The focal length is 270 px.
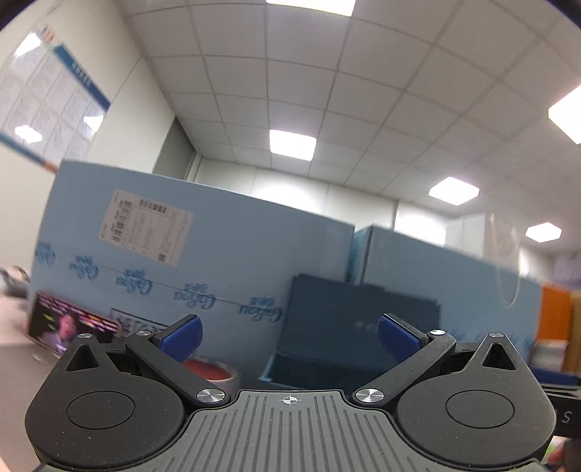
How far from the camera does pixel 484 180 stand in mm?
2691

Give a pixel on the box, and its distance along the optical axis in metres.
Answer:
(356, 348), 0.297 metres

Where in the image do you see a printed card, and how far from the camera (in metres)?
[69, 325], 0.261 metres

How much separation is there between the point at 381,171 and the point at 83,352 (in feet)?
12.16

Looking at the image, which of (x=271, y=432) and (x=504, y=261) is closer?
(x=271, y=432)

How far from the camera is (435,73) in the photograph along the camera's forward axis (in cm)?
151.1

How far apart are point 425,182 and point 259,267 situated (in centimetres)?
361.8

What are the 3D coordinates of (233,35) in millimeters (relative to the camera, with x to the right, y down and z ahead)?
(-449, -1670, 1577)

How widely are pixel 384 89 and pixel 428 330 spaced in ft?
7.32

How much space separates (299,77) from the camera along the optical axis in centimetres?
199.9

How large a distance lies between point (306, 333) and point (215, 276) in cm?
12.9

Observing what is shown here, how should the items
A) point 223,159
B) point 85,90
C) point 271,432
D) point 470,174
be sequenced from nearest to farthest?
point 271,432, point 85,90, point 470,174, point 223,159

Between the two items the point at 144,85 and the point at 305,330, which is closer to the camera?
the point at 305,330

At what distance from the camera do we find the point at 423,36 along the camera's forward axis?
1.21 m

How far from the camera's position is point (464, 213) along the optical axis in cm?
379.4

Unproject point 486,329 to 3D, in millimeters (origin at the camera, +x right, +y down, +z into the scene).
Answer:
(324, 130, 351)

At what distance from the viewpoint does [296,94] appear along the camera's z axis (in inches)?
88.77

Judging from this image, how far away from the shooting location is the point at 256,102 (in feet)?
8.13

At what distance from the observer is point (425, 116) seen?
2046 millimetres
